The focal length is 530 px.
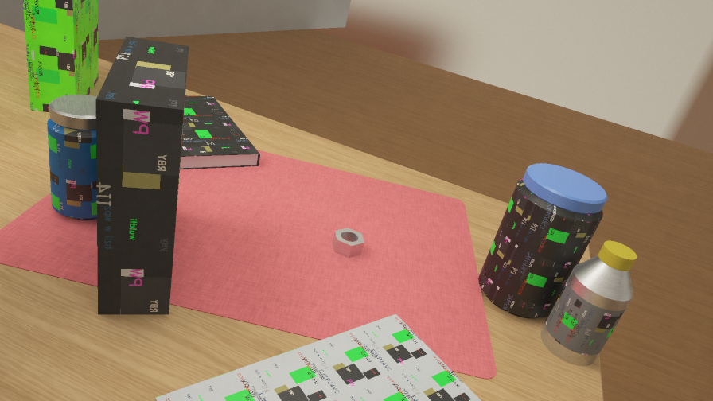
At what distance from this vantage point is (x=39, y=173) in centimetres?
60.8

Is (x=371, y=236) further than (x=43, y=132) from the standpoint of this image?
No

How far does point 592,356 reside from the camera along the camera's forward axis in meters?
0.52

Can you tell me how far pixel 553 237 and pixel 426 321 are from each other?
0.488ft

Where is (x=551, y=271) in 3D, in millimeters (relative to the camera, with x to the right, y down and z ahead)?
(197, 72, 536)

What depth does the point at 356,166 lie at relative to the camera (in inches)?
32.24

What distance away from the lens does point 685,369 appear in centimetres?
178.2

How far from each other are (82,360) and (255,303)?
151 millimetres

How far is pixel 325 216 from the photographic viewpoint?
26.17 inches

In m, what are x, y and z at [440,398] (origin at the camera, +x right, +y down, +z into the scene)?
(0.064, 0.150, 0.402)

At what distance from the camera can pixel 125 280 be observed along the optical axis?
432 mm

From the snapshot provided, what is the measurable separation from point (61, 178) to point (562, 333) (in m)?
0.51

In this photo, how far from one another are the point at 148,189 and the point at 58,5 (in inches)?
17.25

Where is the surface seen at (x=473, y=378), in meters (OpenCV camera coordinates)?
(0.106, 0.160, 0.477)

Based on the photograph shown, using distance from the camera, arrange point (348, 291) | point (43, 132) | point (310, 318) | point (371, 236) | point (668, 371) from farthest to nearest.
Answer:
point (668, 371) → point (43, 132) → point (371, 236) → point (348, 291) → point (310, 318)

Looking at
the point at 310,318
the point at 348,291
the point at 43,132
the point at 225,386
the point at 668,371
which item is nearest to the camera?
the point at 225,386

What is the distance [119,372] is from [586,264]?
41.8cm

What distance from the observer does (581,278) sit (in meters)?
0.50

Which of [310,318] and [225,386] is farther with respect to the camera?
[310,318]

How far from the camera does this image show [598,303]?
491mm

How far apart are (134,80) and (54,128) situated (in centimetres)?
15.8

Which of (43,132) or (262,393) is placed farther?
(43,132)

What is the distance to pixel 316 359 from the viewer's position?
0.41 m
